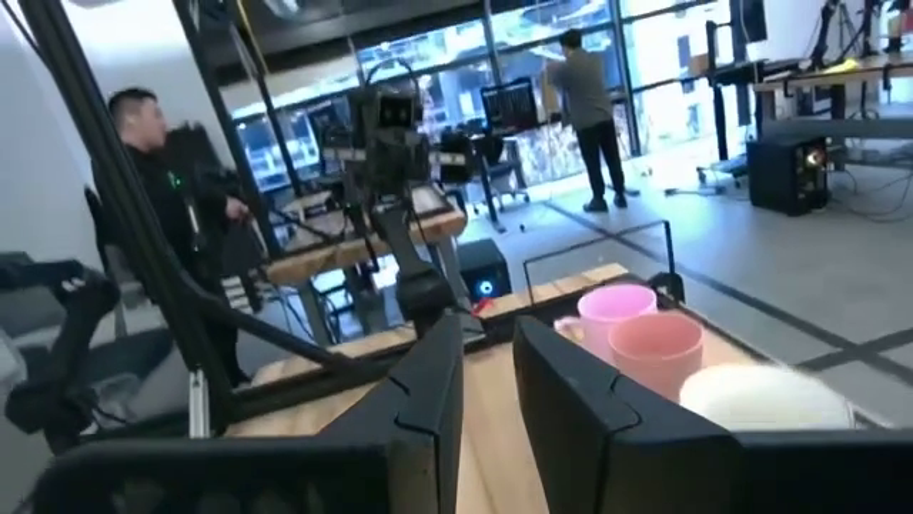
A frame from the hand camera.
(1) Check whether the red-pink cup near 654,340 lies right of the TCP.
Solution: Yes.
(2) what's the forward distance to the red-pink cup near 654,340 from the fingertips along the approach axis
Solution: I'd say 29.7 cm.
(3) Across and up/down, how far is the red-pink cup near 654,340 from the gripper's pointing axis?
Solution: Go 18.3 cm right and 17.8 cm down.
